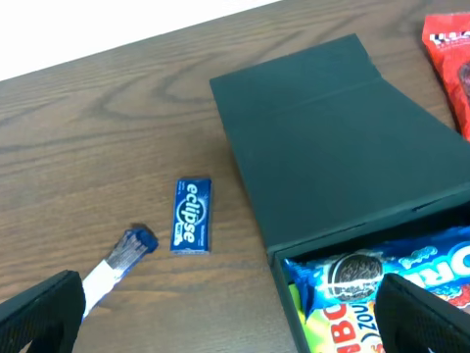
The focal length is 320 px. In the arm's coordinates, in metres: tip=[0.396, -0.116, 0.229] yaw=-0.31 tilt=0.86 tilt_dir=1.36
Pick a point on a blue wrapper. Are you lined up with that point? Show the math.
Blue wrapper: pixel (192, 199)
Going straight down, the gripper lands at: (251, 303)
Error right in the picture: about -0.060 m
Error up in the picture: about 0.101 m
Picture right, in the arm's axes = (cos(yaw), sin(yaw)) = (cos(-0.31), sin(-0.31)) = (0.952, -0.305)
Picture up, in the arm's axes = (-sin(yaw), cos(yaw)) = (0.305, 0.952)
Move = error right * picture right + error up * picture up = -0.060 * (0.952, -0.305) + 0.101 * (0.305, 0.952) = (-0.026, 0.114) m
New position = tip + move = (0.396, -0.116) + (-0.026, 0.114) = (0.370, -0.002) m
Length of the move = sqrt((-0.026)^2 + 0.114^2) = 0.117 m
Lined up (within 0.02 m)? 0.117 >= 0.02, so no
